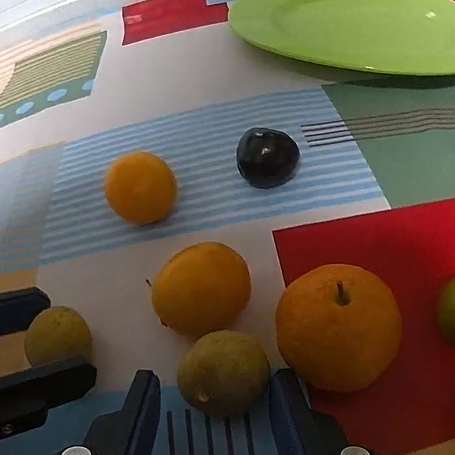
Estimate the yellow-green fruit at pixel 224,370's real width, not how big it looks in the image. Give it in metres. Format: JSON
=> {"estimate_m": 0.028}
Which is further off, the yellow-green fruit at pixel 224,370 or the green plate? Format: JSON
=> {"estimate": "green plate"}
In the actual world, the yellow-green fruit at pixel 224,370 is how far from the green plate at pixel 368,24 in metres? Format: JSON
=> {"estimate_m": 0.300}
